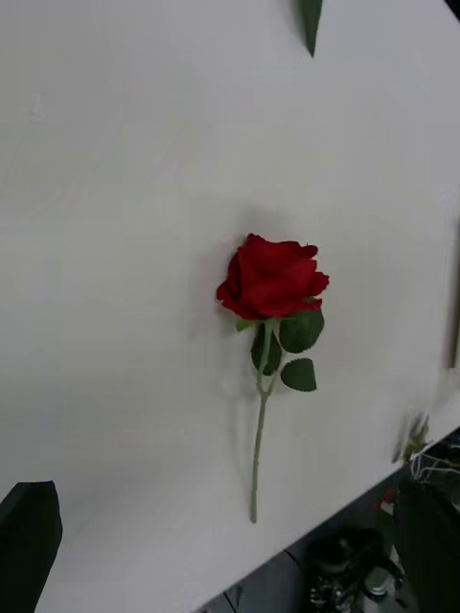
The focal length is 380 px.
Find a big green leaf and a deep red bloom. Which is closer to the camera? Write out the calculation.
Big green leaf: pixel (301, 375), depth ≈ 35.9 cm
Deep red bloom: pixel (259, 278), depth ≈ 29.3 cm
Depths: 29.3 < 35.9
Closer: deep red bloom
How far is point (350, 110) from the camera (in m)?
0.404
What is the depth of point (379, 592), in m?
2.042
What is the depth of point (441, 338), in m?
0.715
